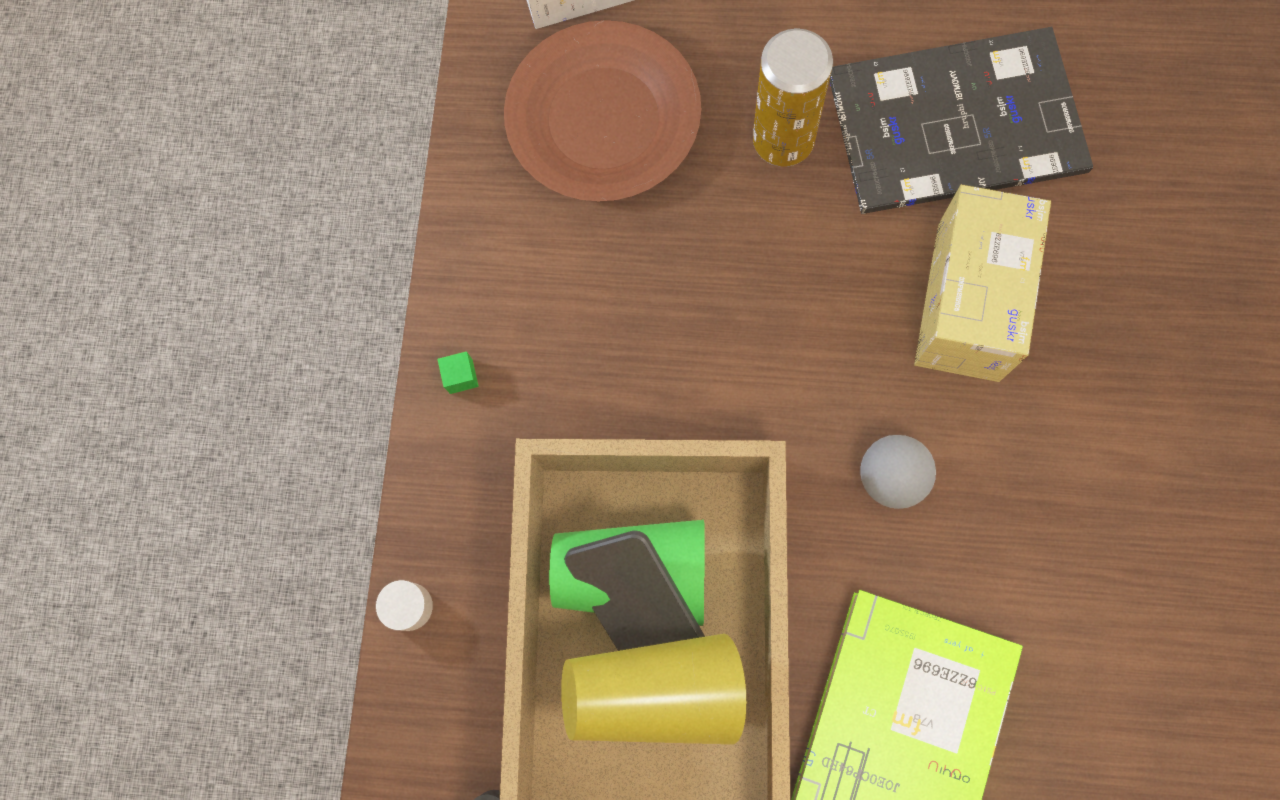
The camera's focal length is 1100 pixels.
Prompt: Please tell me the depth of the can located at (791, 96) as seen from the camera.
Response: 32.3 inches.

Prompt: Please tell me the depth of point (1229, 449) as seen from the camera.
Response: 34.2 inches.

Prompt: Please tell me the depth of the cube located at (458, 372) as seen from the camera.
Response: 35.0 inches.

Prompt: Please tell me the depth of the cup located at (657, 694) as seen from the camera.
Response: 28.4 inches.

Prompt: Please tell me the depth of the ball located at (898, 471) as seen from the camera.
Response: 32.3 inches.

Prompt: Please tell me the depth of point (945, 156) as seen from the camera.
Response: 36.4 inches.

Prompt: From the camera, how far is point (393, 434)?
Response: 35.6 inches.

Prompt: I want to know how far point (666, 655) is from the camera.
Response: 29.1 inches.

